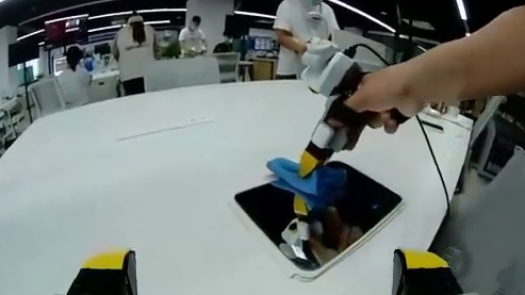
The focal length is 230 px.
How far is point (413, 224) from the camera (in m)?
0.278
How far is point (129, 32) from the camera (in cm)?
148.2
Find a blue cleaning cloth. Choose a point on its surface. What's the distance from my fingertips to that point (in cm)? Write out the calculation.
Where the fingertips would meet: pixel (256, 250), depth ≈ 12.4 cm
Blue cleaning cloth: pixel (322, 187), depth ≈ 31.6 cm
Ahead = object depth − fingertip depth = 31.6 − 12.4 = 19.2 cm
Right of the fingertips ≈ 9.0 cm
Down from the fingertips ≈ -1.4 cm
Distance = √(ahead² + right² + down²) = √(19.2² + 9.0² + (-1.4)²) = 21.3 cm
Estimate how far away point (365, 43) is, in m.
1.324
